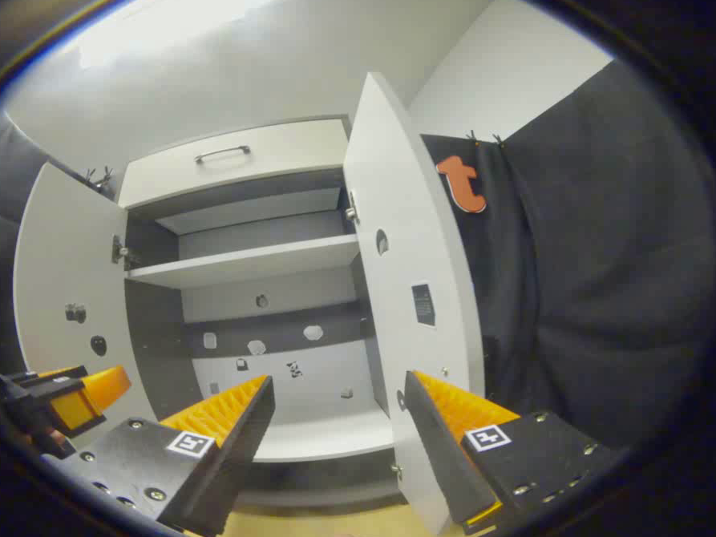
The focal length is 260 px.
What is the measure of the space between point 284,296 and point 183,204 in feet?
1.250

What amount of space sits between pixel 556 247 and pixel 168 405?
52.37 inches

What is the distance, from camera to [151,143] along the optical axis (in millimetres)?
1527

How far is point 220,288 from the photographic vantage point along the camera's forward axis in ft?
2.150

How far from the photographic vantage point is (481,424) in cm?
8.0

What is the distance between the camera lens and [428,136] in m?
1.010

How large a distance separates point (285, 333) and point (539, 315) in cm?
90.9

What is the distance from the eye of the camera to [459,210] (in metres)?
0.846

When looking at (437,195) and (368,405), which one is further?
(368,405)

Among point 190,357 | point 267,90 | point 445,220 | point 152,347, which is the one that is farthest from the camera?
point 267,90

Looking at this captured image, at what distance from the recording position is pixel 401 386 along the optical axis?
12.48 inches

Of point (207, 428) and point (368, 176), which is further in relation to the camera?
point (368, 176)

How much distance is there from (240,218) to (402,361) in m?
0.586

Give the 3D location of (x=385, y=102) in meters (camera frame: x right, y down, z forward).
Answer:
(0.032, -0.192, 0.214)

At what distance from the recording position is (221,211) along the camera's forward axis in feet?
1.849

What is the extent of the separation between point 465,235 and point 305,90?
6.922ft

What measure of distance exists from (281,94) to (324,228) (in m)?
1.991

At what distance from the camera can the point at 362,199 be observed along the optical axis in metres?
0.379

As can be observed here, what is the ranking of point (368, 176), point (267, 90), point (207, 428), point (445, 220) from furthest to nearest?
point (267, 90) > point (368, 176) > point (445, 220) > point (207, 428)

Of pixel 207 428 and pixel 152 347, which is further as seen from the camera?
pixel 152 347

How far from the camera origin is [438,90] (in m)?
1.785

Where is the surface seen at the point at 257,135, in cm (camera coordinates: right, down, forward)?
(-20.7, -32.5, 45.5)

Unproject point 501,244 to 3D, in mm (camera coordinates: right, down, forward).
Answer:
(523, -100, 833)
